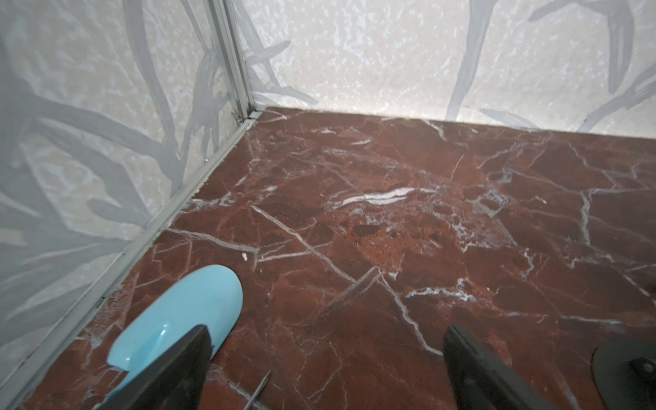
Question: Point to a blue scoop, then give the depth in centimetres.
Answer: (180, 315), 17.5 cm

Question: Judge whether point (319, 126) lies more than 19 cm away from the camera. (Y/N)
Answer: Y

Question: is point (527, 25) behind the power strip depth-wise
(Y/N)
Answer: I can't spot any power strip.

